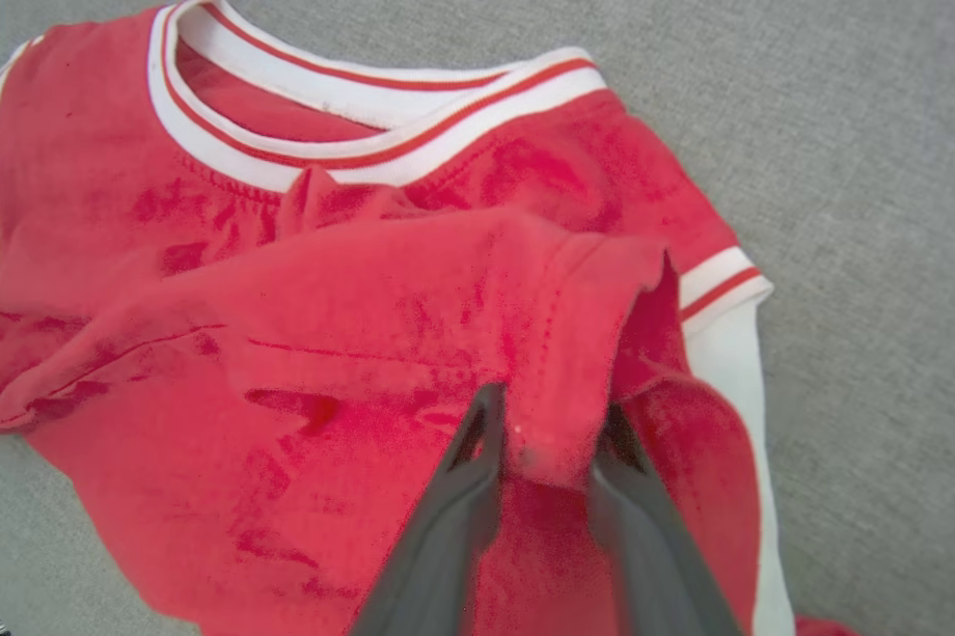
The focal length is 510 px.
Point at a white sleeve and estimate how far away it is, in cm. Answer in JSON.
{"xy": [725, 340], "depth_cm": 13.3}
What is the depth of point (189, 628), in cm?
16.6
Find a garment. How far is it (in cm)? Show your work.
Pixel: (157, 349)
Opposite edges: (198, 621), (658, 142)
Size in the image = sqrt((658 - 198)^2 + (621 - 142)^2) = 664 px
True size: about 19.6 cm
Distance from the camera = focal length * true size / size in the image = 510 * 19.6 / 664 = 15.1 cm
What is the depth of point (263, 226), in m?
0.161
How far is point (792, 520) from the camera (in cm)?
13.2
